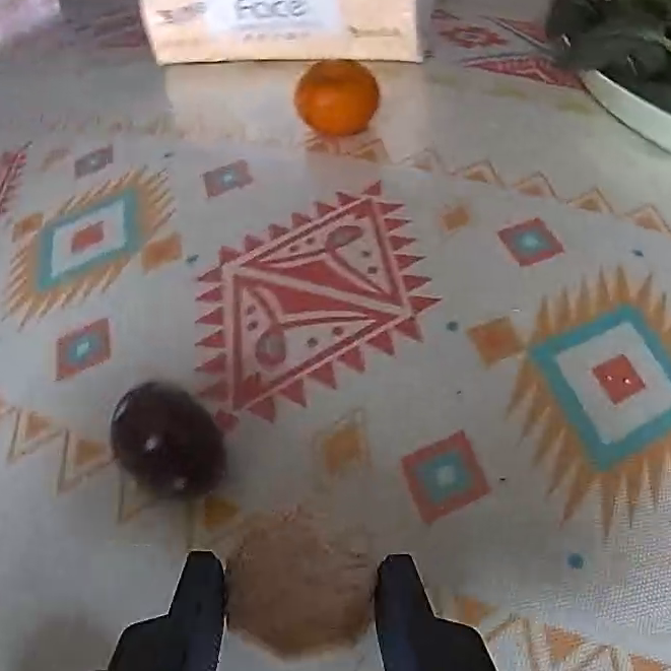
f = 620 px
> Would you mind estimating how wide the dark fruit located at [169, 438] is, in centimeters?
Around 3.0 cm.
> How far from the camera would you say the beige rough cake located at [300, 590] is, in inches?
Around 4.8 in.
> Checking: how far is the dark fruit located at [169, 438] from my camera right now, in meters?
Around 0.133 m.
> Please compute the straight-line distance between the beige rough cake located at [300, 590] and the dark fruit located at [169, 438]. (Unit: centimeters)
Around 4.3 cm.
